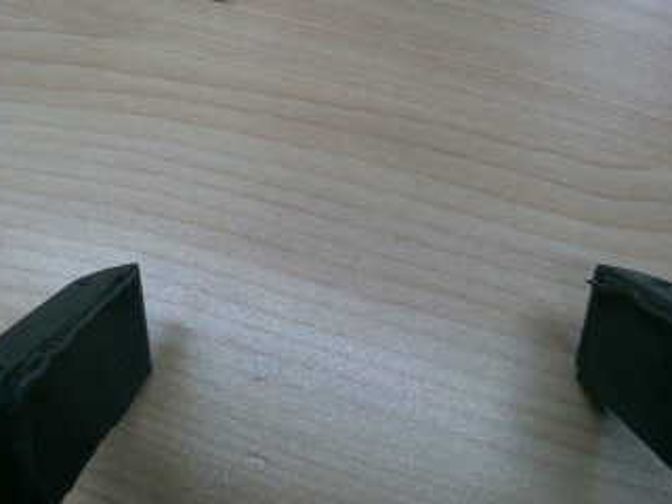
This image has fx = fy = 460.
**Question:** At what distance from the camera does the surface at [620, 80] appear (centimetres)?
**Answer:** Its depth is about 13.6 cm.

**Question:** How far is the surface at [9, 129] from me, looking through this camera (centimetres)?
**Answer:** That's 12.3 cm.

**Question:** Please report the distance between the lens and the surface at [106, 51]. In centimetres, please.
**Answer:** I'd say 13.7 cm.

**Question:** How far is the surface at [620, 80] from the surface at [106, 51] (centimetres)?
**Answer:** The distance is about 15.5 cm.

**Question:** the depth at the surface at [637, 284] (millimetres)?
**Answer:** Maybe 74 mm.

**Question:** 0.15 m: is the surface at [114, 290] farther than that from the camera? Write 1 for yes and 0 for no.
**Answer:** 0

